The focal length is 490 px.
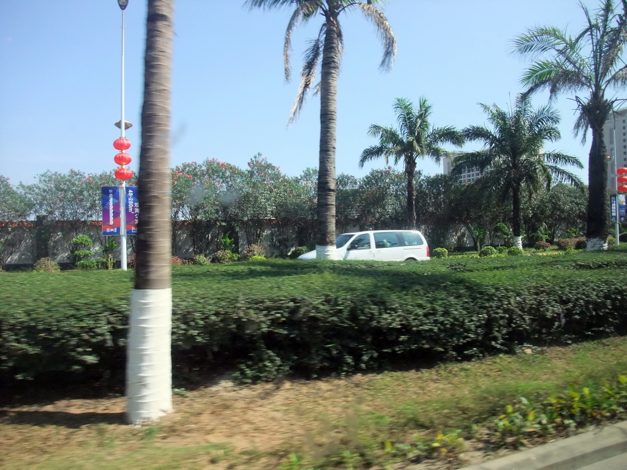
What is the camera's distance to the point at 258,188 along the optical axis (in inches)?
1033

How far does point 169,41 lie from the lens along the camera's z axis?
457 centimetres

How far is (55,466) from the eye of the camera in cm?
337

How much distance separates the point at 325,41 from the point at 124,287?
904 centimetres

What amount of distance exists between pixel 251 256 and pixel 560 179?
1678cm

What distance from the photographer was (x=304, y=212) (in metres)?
27.7

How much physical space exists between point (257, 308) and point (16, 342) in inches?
84.4

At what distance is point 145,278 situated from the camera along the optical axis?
13.8ft

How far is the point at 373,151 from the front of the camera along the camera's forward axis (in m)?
26.3

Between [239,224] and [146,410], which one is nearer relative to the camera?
[146,410]

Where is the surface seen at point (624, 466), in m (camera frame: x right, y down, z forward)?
(2.38, 1.77, 3.74)

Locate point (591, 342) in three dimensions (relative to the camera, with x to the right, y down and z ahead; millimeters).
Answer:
(3878, 1497, 6812)

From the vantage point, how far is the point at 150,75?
175 inches

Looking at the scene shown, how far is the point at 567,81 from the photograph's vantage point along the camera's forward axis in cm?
1467

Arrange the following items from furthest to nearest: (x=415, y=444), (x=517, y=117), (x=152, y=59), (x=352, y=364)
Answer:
1. (x=517, y=117)
2. (x=352, y=364)
3. (x=152, y=59)
4. (x=415, y=444)

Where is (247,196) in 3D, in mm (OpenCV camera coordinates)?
(-3507, -2071, 26047)

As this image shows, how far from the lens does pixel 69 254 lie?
24.9m

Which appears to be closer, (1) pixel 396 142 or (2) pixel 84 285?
(2) pixel 84 285

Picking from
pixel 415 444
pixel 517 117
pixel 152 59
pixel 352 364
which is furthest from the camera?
pixel 517 117

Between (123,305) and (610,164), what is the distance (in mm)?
37297

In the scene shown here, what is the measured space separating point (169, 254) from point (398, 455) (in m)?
2.54

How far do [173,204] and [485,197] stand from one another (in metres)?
16.6
